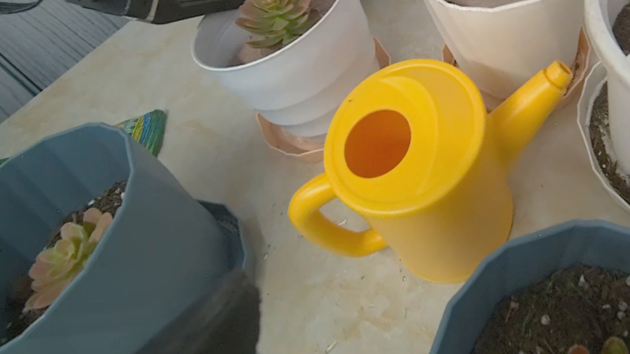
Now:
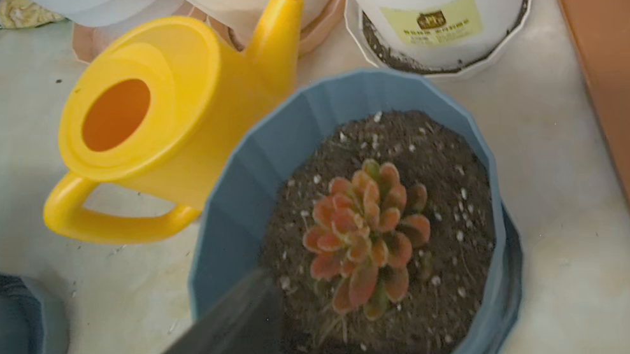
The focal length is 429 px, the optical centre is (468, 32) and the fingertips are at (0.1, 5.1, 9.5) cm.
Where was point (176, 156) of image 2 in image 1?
[417, 214]
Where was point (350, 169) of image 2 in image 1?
[590, 334]
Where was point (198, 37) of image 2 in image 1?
[466, 98]
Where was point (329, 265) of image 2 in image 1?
out of view
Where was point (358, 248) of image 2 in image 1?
out of view
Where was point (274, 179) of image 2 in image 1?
[499, 292]
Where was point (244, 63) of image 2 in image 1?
[492, 135]
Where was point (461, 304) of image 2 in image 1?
out of view
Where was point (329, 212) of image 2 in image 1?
out of view
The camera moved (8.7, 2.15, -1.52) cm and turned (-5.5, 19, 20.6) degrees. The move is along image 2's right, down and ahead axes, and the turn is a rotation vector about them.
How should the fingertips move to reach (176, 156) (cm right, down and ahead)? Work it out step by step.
Same point in image 1: (417, 214)
Lens distortion: small
Corrected for the turn = (417, 214) rotated by (5.5, -19, -20.6) degrees = (335, 211)
Disparity in x = 335 − 176 = 159 px
Pixels from centre = 335 − 468 = -133 px
Depth = (focal length × move right − pixels from centre × move ahead) ÷ disparity = (429 × 8.7 − (-133) × (-1.52)) ÷ 159 = (3732.3 − 202.16) ÷ 159 = 3530.14 ÷ 159 = 22.2 cm
Right of the camera ≈ -15.1 cm
Down from the camera ≈ 5.9 cm
Offset = (right, down, depth) − fingertips = (-15.1, 5.9, 22.2) − (0.1, 5.1, 9.5) = (-15.2, 0.8, 12.7) cm
Between the fingers? no
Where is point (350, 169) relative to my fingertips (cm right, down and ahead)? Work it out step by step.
Same point in image 1: (590, 334)
Lens distortion: small
Corrected for the turn = (590, 334) rotated by (5.5, -19, -20.6) degrees = (524, 229)
Disparity in x = 524 − 350 = 174 px
Pixels from centre = 524 − 468 = 56 px
Depth = (focal length × move right − pixels from centre × move ahead) ÷ disparity = (429 × 8.7 − 56 × (-1.52)) ÷ 174 = (3732.3 − (-85.12)) ÷ 174 = 3817.42 ÷ 174 = 21.9 cm
Right of the camera ≈ -6.0 cm
Down from the camera ≈ 6.5 cm
Offset = (right, down, depth) − fingertips = (-6.0, 6.5, 21.9) − (0.1, 5.1, 9.5) = (-6.1, 1.4, 12.4) cm
Between the fingers? no
